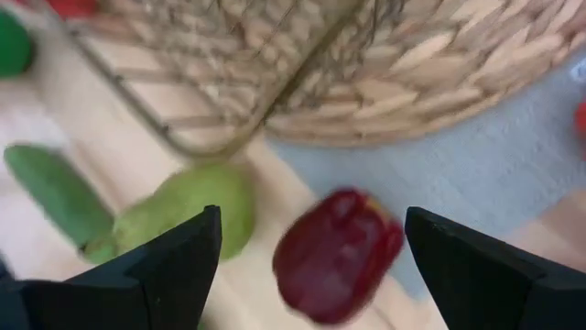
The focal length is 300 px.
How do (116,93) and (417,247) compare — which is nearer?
(417,247)

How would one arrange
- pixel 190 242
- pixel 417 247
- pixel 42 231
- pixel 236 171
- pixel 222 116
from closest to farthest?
pixel 190 242 → pixel 417 247 → pixel 236 171 → pixel 222 116 → pixel 42 231

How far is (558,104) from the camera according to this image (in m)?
0.172

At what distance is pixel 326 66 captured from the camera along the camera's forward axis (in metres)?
0.205

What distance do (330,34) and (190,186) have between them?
0.461 feet

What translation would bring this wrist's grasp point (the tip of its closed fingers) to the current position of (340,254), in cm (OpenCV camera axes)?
(1.7, 2.9, 5.5)

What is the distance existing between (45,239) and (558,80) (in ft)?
1.616

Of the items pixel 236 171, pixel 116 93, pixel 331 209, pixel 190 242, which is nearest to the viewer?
pixel 190 242

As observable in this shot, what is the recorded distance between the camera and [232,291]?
26.0cm

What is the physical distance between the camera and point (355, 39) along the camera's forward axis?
0.646 feet

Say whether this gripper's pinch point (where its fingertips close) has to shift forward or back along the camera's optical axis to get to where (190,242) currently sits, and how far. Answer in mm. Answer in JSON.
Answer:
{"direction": "back", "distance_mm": 32}

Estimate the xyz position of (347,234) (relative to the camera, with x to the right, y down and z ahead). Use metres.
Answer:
(0.032, 0.037, 0.165)

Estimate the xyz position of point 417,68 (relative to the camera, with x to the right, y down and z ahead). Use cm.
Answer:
(8.0, -6.3, 18.5)

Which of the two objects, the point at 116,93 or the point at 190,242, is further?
the point at 116,93

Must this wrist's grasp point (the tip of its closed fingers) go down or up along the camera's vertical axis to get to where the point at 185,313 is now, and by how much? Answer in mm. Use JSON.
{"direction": "down", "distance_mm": 19}

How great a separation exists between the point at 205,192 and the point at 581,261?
0.769ft

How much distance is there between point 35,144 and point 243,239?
0.293 meters

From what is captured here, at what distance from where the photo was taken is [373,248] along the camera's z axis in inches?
6.41

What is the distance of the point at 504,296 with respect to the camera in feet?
0.213

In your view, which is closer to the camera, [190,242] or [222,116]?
[190,242]

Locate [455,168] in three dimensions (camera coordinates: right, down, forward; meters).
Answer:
(0.108, 0.000, 0.193)

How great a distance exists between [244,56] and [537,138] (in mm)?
202

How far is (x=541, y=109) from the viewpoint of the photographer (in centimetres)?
17.5

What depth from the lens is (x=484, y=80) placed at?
0.569ft

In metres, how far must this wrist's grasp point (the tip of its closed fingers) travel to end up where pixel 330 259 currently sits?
0.066

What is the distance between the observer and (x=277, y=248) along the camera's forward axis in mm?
192

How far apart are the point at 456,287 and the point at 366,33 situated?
16.7 centimetres
